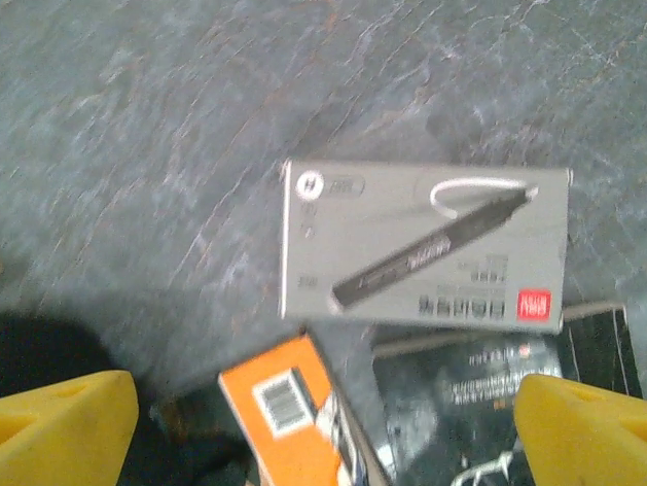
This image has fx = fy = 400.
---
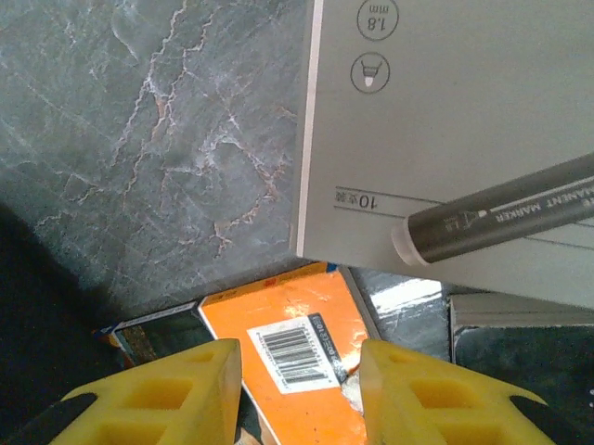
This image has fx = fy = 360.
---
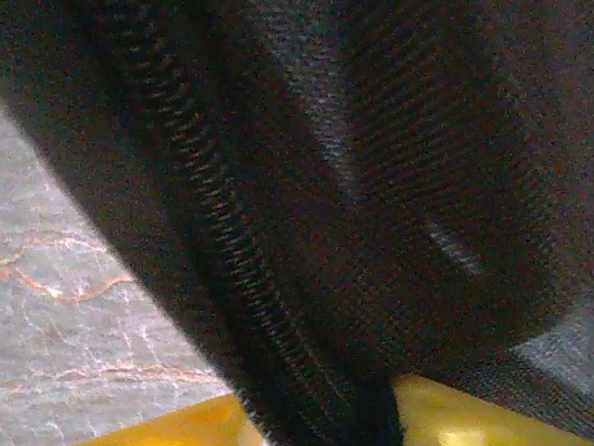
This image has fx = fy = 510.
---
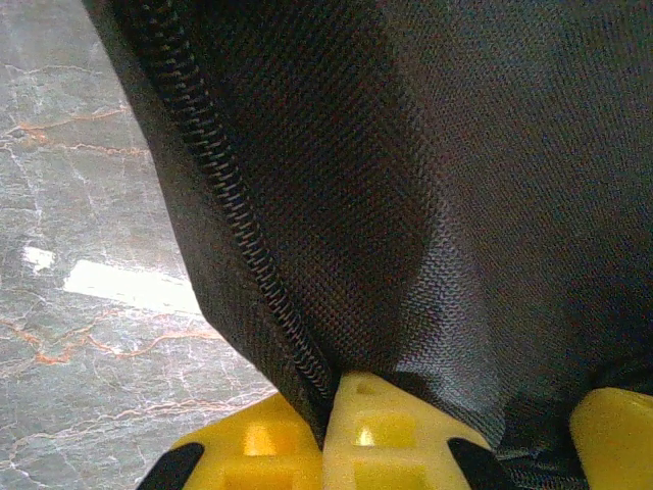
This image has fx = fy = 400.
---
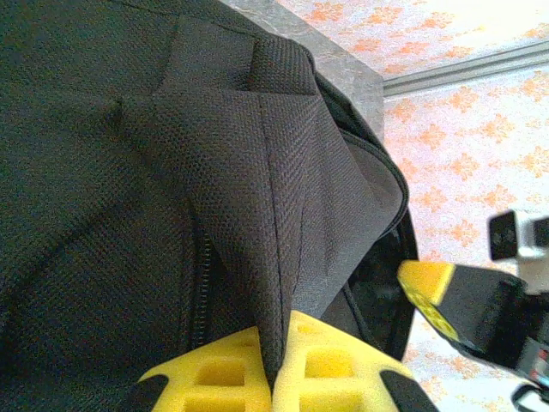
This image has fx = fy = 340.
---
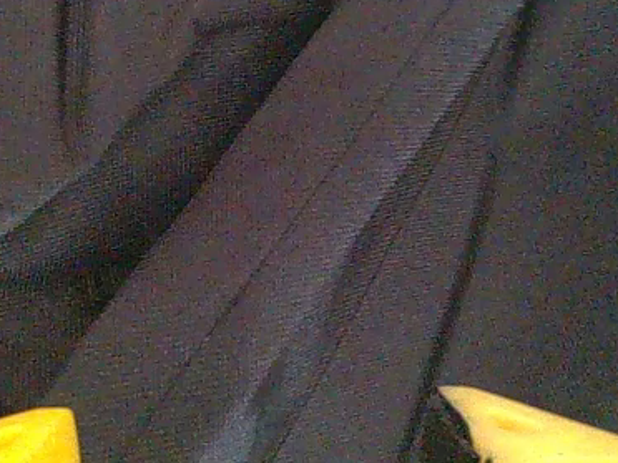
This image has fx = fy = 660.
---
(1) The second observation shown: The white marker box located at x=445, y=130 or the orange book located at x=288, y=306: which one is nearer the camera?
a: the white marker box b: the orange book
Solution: a
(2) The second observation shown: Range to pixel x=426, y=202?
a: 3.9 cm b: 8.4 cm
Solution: b
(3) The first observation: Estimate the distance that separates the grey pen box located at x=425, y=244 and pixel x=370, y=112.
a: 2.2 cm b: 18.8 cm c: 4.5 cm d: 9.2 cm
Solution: d
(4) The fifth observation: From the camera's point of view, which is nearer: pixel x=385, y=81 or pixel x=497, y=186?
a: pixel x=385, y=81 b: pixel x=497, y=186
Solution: b
